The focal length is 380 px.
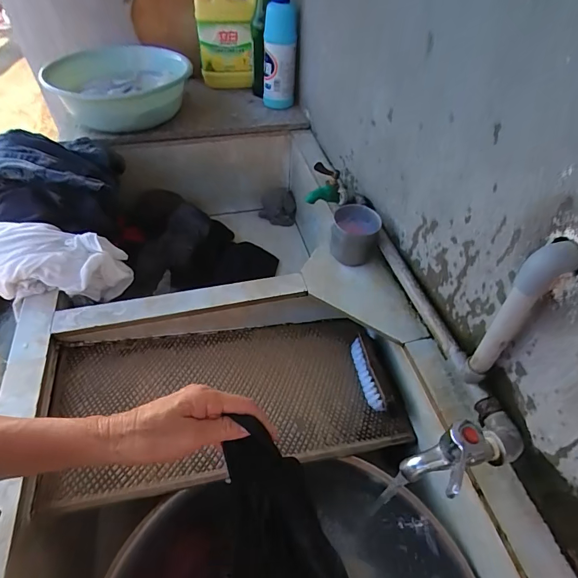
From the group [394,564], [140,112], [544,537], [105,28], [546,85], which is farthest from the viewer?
[105,28]

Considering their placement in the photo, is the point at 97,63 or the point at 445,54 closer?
the point at 445,54

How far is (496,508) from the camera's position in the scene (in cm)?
37.7

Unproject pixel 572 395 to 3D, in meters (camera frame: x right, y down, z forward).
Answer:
(0.233, 0.087, 0.316)

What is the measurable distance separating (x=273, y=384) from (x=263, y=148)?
0.56 metres

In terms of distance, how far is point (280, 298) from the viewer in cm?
55.2

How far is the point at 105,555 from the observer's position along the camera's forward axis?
45.9 cm

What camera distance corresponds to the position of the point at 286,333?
58.8 centimetres

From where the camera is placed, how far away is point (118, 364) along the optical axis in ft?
1.65

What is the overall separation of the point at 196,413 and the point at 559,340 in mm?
310

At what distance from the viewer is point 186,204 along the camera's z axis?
82.3 cm

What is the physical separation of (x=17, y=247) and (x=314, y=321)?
0.42 meters

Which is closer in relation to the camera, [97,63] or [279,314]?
[279,314]

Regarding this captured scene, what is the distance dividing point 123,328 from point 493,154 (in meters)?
0.47

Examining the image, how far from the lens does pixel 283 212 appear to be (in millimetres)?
954

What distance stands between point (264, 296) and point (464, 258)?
0.26 m

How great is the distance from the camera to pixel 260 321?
577mm

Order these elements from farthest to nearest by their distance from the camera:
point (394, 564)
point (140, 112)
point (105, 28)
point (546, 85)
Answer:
point (105, 28), point (140, 112), point (394, 564), point (546, 85)

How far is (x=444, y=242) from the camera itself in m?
0.45

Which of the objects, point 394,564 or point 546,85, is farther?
point 394,564

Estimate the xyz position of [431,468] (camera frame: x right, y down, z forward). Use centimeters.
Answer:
(12.6, 15.9, 34.2)

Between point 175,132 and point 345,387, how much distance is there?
61.5 centimetres

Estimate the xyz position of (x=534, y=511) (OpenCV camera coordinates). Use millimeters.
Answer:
(240, 217, 376)
